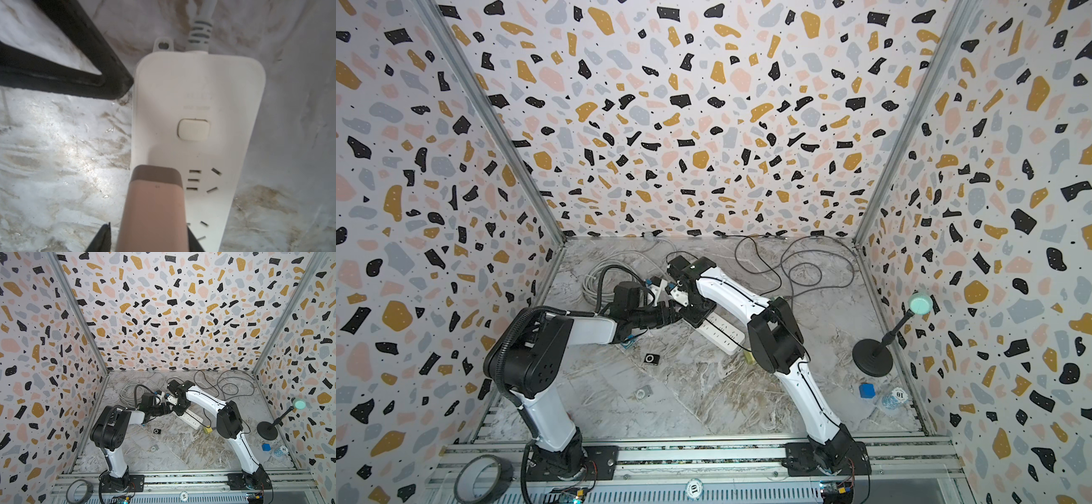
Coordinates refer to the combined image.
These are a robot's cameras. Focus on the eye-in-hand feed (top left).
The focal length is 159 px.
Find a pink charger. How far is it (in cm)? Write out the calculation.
Pixel: (155, 216)
Endpoints: (122, 218), (187, 228)
Span in pixels = sqrt((187 - 122)**2 + (228 - 218)**2) = 66 px
Physical span ~ 2.6 cm
Distance = focal length * physical span / span in pixels = 159 * 2.6 / 66 = 6.3 cm
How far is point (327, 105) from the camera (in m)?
0.12
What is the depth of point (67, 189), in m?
0.14
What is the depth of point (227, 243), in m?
0.17
